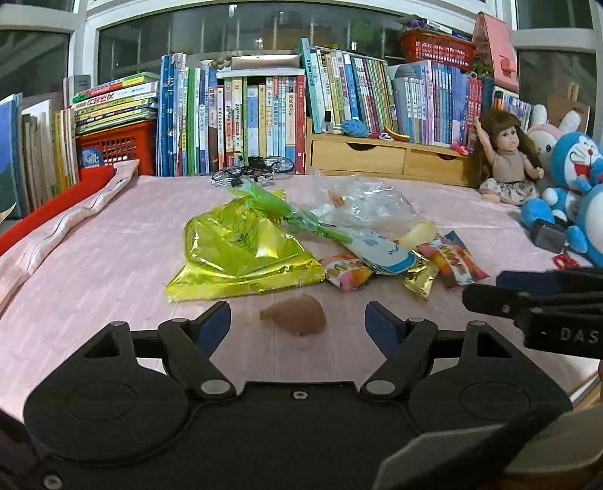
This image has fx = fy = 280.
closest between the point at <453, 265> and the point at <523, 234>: point at <453, 265>
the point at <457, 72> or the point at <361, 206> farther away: point at <457, 72>
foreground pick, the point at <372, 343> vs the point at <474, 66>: point at <372, 343>
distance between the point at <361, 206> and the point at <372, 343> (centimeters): 18
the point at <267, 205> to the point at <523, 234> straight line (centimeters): 47
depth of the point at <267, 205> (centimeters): 29
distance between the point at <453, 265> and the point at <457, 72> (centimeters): 62
